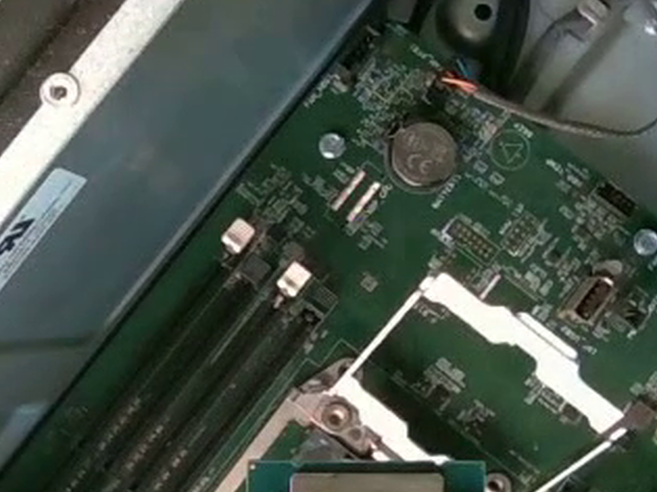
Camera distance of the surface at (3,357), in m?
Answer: 0.184 meters
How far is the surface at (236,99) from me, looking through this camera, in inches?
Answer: 8.2 inches
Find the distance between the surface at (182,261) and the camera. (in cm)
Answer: 25.2 centimeters
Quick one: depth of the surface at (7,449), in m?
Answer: 0.247 meters
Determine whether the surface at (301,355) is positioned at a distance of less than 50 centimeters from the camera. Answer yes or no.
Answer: Yes
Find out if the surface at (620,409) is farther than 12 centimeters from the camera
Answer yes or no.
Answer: Yes
